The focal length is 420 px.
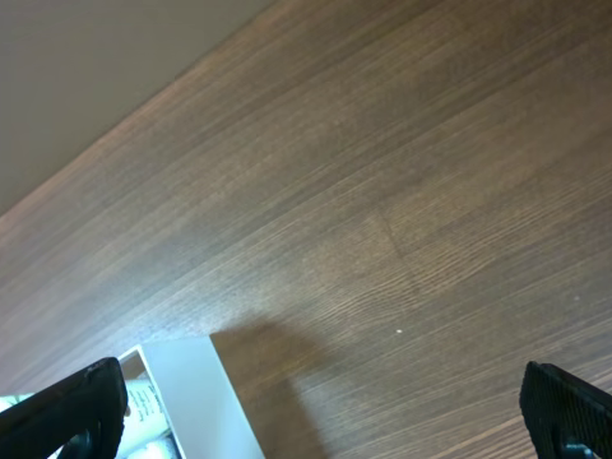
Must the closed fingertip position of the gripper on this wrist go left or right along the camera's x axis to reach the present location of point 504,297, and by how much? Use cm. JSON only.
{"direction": "right", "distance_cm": 16.9}

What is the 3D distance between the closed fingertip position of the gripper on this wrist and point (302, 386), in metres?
0.336

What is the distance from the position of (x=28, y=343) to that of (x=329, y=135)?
46.2 centimetres

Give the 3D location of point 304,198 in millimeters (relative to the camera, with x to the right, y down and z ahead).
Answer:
(-1, -33, 441)

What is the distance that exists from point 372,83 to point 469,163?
5.32 inches

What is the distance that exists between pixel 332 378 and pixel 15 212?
1.636 ft

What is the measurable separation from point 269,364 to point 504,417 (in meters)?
0.223

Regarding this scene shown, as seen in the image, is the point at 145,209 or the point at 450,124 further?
the point at 145,209

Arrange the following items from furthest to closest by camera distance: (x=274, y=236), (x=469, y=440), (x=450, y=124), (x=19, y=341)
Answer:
(x=19, y=341), (x=274, y=236), (x=450, y=124), (x=469, y=440)

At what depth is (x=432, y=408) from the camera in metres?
0.361

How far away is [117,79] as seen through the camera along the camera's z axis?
50.0 cm

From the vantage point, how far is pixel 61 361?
522 mm

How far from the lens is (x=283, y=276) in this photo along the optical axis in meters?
0.435

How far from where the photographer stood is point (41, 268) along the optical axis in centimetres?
56.1

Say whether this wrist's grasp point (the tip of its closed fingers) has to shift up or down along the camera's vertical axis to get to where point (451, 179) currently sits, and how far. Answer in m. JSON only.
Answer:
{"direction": "up", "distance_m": 0.083}

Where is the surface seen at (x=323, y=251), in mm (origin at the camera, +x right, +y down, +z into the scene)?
(19, 23, 423)

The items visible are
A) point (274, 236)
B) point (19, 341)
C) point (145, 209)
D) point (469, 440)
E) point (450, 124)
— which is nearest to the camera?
point (469, 440)

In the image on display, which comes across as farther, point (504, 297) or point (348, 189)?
point (348, 189)

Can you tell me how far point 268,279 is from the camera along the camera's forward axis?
1.445 feet

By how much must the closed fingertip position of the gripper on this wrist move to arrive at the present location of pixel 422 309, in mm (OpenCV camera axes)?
(103, 40, 284)

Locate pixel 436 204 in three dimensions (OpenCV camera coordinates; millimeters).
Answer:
(126, -24, 389)

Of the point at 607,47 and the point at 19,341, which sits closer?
the point at 607,47

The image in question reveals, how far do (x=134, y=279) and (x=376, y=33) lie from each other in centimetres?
39.5

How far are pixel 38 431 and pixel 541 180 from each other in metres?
0.394

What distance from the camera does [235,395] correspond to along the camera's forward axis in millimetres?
431

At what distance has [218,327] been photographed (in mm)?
453

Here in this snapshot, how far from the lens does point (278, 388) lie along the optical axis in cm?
41.7
